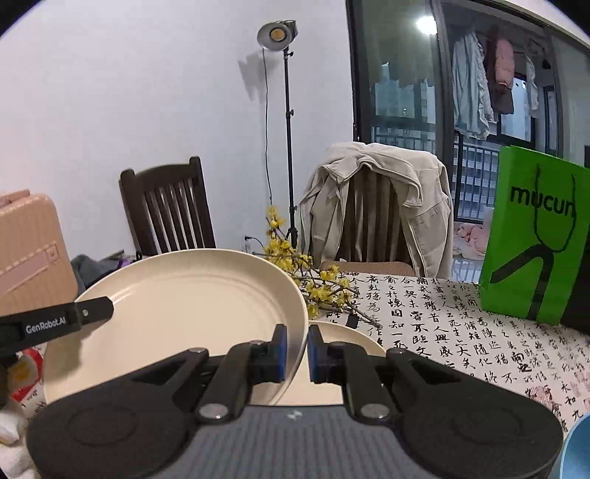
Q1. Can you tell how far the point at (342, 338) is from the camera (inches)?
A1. around 13.3 inches

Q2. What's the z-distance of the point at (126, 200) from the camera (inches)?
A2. around 28.2 inches

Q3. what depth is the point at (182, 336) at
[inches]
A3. around 7.1 inches

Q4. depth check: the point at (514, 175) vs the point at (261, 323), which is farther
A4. the point at (514, 175)

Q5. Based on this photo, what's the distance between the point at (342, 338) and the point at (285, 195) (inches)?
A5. around 57.7 inches

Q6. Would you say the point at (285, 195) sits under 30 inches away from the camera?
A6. no

